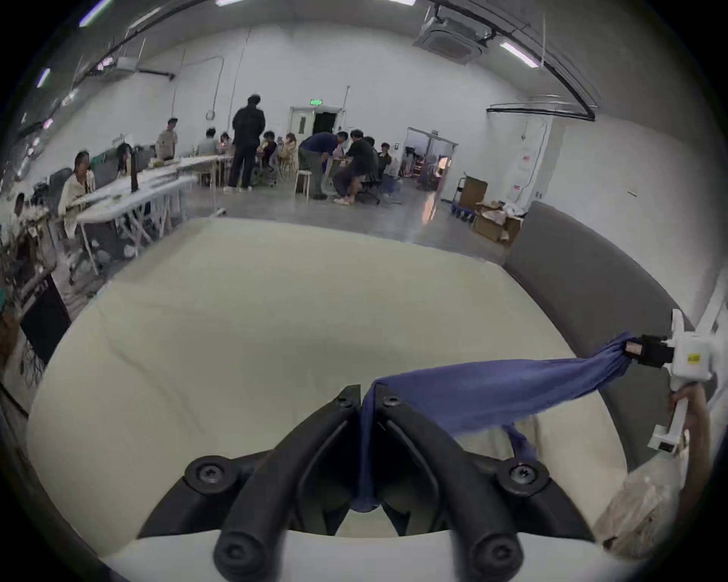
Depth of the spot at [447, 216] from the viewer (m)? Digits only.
4.765
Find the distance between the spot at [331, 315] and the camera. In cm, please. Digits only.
59.4
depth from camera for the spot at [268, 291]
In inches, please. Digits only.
24.2
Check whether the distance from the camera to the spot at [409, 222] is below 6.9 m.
yes
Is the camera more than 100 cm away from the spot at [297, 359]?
no
